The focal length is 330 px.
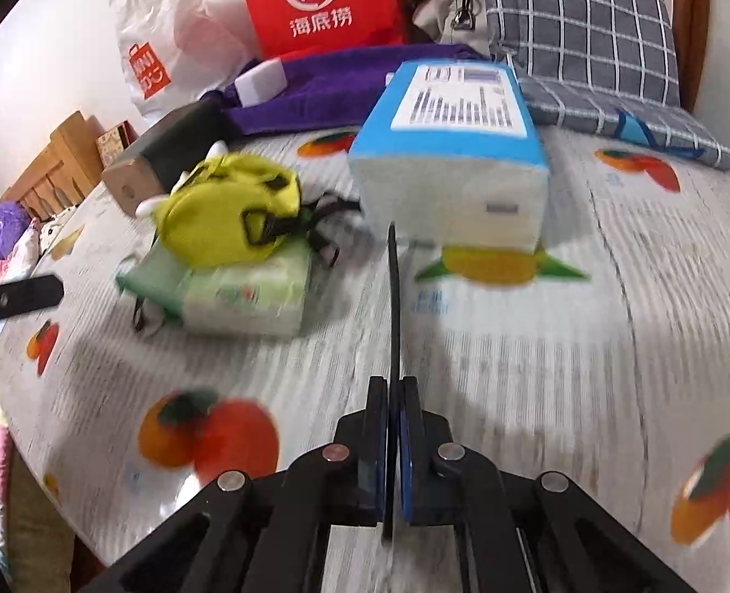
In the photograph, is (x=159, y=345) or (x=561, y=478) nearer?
(x=561, y=478)

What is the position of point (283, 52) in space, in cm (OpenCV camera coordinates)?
(-13.6, -37.9, 40.8)

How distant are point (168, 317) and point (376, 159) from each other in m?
0.15

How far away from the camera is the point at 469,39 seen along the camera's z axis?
324 mm

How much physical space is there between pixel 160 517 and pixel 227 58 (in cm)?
57.9

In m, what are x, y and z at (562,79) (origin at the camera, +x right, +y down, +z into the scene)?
(0.224, -0.258, 0.277)

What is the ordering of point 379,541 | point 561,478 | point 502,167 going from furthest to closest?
point 502,167, point 379,541, point 561,478

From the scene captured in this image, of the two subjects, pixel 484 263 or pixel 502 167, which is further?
pixel 484 263

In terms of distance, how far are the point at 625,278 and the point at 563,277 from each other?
3.8 centimetres

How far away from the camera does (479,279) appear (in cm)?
15.0

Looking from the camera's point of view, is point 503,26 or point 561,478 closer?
point 561,478

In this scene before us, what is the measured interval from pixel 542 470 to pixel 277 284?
126 millimetres

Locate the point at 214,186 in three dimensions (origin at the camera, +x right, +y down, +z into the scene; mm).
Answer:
(-64, -46, 126)

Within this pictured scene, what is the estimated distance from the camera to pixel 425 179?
0.14 m

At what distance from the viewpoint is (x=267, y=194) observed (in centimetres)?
13.5

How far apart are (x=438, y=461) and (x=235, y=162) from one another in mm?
199

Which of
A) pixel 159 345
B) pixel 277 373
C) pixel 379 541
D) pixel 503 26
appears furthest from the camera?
pixel 503 26

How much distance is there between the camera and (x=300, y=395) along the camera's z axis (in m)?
0.13

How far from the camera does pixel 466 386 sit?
0.12 metres

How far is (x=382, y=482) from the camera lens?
70 millimetres

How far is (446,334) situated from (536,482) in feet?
0.27

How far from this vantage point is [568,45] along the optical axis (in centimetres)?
24.9

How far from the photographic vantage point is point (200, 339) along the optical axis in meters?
0.16
